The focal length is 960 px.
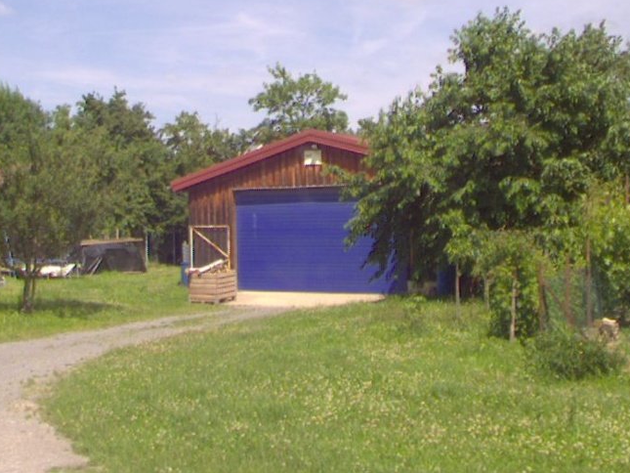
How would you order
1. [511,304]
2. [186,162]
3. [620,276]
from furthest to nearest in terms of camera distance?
[186,162]
[620,276]
[511,304]

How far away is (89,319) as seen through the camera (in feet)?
72.3

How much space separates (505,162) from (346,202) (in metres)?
4.41

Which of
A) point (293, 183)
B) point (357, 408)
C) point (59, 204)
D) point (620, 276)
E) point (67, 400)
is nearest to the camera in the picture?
point (357, 408)

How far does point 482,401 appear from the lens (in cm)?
1012

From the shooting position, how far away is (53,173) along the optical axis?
22.2 m

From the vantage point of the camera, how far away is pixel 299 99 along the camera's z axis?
64265 mm

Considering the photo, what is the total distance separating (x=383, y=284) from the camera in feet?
97.6

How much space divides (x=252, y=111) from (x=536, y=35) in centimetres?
4188

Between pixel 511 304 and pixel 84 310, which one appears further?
pixel 84 310

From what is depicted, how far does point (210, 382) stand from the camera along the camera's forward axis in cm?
1077

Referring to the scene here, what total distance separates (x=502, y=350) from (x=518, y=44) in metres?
12.1

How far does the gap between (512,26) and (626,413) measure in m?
16.8

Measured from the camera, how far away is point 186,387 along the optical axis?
10445 millimetres

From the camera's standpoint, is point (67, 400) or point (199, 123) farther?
point (199, 123)

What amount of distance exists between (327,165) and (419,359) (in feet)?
38.4

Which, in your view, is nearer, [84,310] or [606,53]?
[84,310]

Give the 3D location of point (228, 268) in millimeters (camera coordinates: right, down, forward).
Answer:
(-2647, 910, 28714)

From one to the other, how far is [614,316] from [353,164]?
1336 centimetres

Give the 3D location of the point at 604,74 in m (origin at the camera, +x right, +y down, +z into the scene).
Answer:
(6.61, -3.59, 22.91)

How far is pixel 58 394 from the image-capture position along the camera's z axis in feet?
36.6

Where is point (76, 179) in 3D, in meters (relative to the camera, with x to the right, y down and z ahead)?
(-5.39, -1.23, 21.16)

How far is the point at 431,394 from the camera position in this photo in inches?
401
